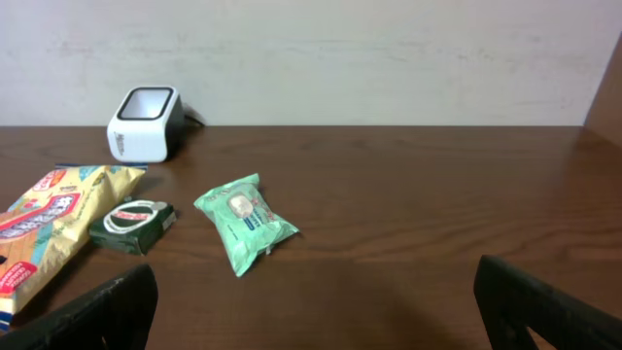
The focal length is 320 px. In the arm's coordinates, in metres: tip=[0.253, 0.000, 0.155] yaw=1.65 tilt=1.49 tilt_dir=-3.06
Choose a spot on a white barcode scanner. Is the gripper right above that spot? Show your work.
White barcode scanner: at (146, 126)
Where the gripper would land: below the picture
Error right in the picture ≈ -0.241 m
Error up in the picture ≈ 0.367 m
Picture right, in the arm's axes = (cos(yaw), sin(yaw)) = (cos(1.65), sin(1.65)) = (-0.079, 0.997)
Picture up, in the arm's axes = (-sin(yaw), cos(yaw)) = (-0.997, -0.079)
Move = error right × picture right + error up × picture up = -0.241 × (-0.079, 0.997) + 0.367 × (-0.997, -0.079) = (-0.347, -0.269) m
New position = tip + move = (0.253, 0.000) + (-0.347, -0.269) = (-0.094, -0.269) m
Length of the move = √((-0.347)² + (-0.269)²) = 0.439 m
Lined up (within 0.02 m)? 0.439 ≥ 0.02, so no
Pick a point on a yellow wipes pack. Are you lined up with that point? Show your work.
Yellow wipes pack: at (72, 197)
Where the gripper would land: below the picture
Error right in the picture ≈ -0.269 m
Error up in the picture ≈ 0.226 m
Picture right, in the arm's axes = (cos(yaw), sin(yaw)) = (cos(1.65), sin(1.65)) = (-0.079, 0.997)
Picture up, in the arm's axes = (-sin(yaw), cos(yaw)) = (-0.997, -0.079)
Move = error right × picture right + error up × picture up = -0.269 × (-0.079, 0.997) + 0.226 × (-0.997, -0.079) = (-0.204, -0.286) m
New position = tip + move = (0.253, 0.000) + (-0.204, -0.286) = (0.049, -0.286) m
Length of the move = √((-0.204)² + (-0.286)²) = 0.351 m
Lined up (within 0.02 m)? 0.351 ≥ 0.02, so no
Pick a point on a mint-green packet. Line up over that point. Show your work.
Mint-green packet: at (251, 227)
Where the gripper would land: below the picture
Error right in the picture ≈ -0.060 m
Error up in the picture ≈ 0.181 m
Picture right, in the arm's axes = (cos(yaw), sin(yaw)) = (cos(1.65), sin(1.65)) = (-0.079, 0.997)
Picture up, in the arm's axes = (-sin(yaw), cos(yaw)) = (-0.997, -0.079)
Move = error right × picture right + error up × picture up = -0.060 × (-0.079, 0.997) + 0.181 × (-0.997, -0.079) = (-0.176, -0.074) m
New position = tip + move = (0.253, 0.000) + (-0.176, -0.074) = (0.077, -0.074) m
Length of the move = √((-0.176)² + (-0.074)²) = 0.191 m
Lined up before the move (within 0.02 m)? 0.191 ≥ 0.02, so no
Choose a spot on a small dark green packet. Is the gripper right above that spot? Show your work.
Small dark green packet: at (130, 228)
Where the gripper would land: below the picture
Error right in the picture ≈ -0.184 m
Error up in the picture ≈ 0.184 m
Picture right, in the arm's axes = (cos(yaw), sin(yaw)) = (cos(1.65), sin(1.65)) = (-0.079, 0.997)
Picture up, in the arm's axes = (-sin(yaw), cos(yaw)) = (-0.997, -0.079)
Move = error right × picture right + error up × picture up = -0.184 × (-0.079, 0.997) + 0.184 × (-0.997, -0.079) = (-0.169, -0.198) m
New position = tip + move = (0.253, 0.000) + (-0.169, -0.198) = (0.084, -0.198) m
Length of the move = √((-0.169)² + (-0.198)²) = 0.260 m
Lined up (within 0.02 m)? 0.260 ≥ 0.02, so no
